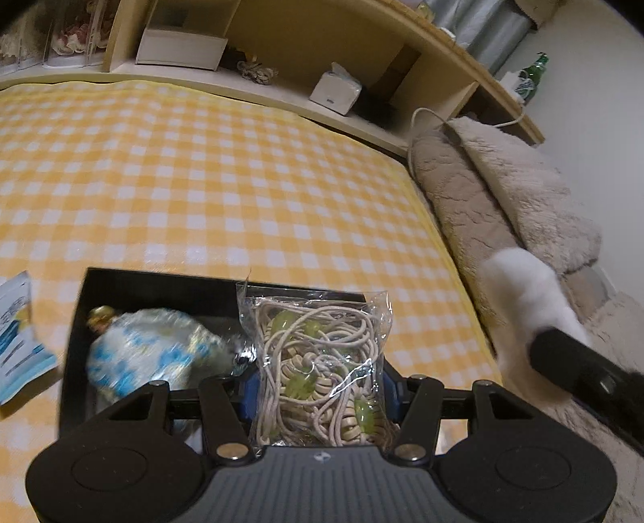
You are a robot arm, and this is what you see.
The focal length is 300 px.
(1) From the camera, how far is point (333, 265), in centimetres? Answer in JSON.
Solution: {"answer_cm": 32.7}
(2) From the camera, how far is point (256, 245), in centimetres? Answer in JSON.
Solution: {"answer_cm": 29.2}
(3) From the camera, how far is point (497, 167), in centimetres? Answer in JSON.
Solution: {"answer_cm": 47.2}
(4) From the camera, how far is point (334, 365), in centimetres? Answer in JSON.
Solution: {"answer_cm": 13.3}
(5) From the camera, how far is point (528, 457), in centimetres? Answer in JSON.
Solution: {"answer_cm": 4.5}
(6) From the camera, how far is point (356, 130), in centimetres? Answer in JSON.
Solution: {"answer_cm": 59.1}
